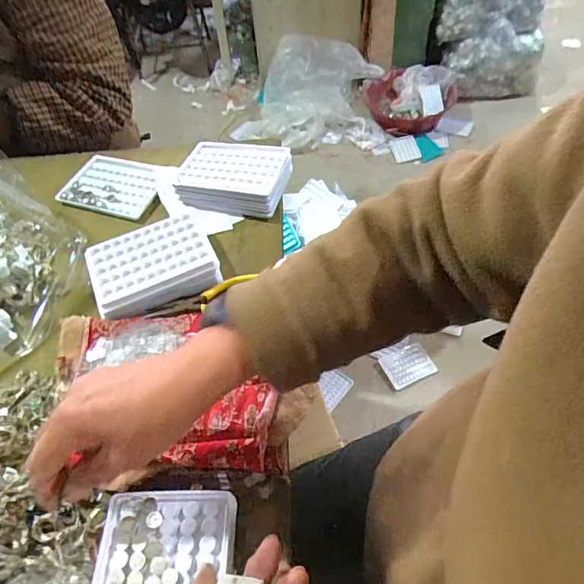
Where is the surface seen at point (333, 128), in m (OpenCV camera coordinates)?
(0.167, -0.661, 1.798)

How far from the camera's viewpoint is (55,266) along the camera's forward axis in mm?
518

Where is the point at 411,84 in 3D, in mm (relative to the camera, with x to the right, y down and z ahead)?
(486, -843, 1808)

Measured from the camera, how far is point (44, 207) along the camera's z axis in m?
0.537

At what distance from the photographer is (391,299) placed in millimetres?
304

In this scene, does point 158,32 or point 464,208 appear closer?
point 464,208

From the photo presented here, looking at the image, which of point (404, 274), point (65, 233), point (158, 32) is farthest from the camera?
point (158, 32)

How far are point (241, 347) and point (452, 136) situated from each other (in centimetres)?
173.1

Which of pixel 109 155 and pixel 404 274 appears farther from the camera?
pixel 109 155

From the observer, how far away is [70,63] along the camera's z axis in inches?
28.09

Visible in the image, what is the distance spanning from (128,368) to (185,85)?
2.066 meters

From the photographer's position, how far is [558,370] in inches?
7.10

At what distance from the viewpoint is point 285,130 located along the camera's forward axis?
5.669 ft

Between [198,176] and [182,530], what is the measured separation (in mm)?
389

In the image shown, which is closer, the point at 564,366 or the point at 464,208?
the point at 564,366

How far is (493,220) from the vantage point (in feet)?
0.808

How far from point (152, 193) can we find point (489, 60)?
1660 mm

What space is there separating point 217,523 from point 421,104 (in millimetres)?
1944

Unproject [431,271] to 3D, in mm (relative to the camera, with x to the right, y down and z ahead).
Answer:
(94, -14, 300)

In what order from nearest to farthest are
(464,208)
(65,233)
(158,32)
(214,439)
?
(464,208), (214,439), (65,233), (158,32)

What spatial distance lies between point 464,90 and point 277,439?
1811 millimetres

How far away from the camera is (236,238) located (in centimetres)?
53.2

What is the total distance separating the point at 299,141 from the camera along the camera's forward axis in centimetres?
177.3
